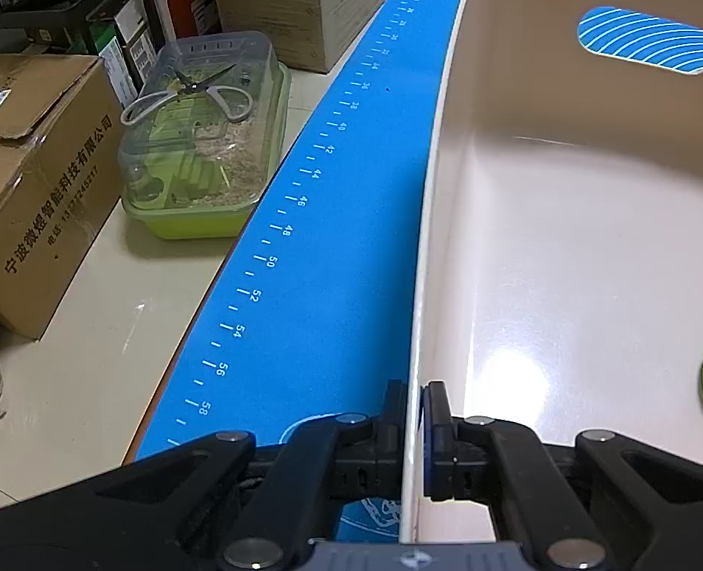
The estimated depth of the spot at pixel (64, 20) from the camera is 719 mm.
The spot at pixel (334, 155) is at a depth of 305 mm.
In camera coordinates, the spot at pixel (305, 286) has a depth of 261 mm.
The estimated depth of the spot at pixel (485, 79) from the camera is 267 mm.
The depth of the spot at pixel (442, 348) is 229 mm.
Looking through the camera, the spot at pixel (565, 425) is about 217 mm away.
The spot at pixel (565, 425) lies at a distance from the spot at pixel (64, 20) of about 889 mm.
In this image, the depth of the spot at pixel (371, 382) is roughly 234 mm.
